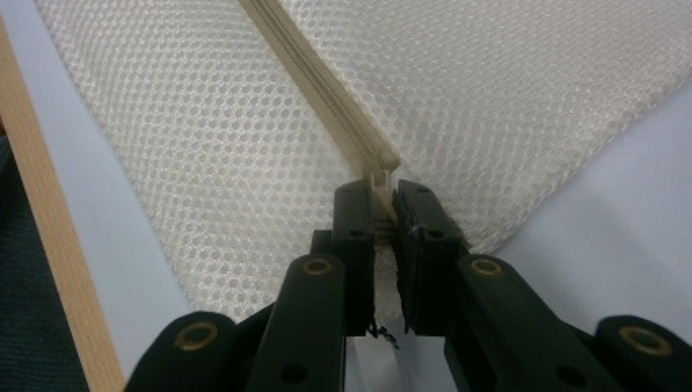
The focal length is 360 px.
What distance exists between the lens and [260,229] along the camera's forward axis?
102 millimetres

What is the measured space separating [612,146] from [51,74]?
233 millimetres

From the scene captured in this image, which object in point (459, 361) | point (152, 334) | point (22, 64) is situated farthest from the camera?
point (22, 64)

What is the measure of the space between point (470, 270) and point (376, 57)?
3.71 inches

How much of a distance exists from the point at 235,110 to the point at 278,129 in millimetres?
17

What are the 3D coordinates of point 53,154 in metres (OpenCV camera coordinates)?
(-0.122, -0.017, 0.146)

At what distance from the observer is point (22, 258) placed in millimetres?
180

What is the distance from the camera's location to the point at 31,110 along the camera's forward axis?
0.15 metres

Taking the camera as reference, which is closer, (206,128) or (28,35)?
(206,128)

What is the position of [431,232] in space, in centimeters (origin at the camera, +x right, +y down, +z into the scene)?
(1.8, 0.8, 7.5)

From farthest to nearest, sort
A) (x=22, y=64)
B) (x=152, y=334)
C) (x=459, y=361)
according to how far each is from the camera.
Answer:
(x=22, y=64) > (x=152, y=334) > (x=459, y=361)

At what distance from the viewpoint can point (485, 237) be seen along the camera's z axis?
9.9 cm

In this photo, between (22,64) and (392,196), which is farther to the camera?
(22,64)

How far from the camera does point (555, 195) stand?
123 millimetres

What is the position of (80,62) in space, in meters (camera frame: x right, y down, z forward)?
(-0.109, -0.055, 0.145)

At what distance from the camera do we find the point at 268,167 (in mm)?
109

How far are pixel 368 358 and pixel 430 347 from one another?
28 millimetres

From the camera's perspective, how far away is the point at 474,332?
0.06 metres

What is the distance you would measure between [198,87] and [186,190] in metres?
0.04

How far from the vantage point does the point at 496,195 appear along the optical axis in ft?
0.34

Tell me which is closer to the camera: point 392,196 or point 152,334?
point 392,196

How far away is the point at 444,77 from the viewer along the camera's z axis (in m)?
0.12
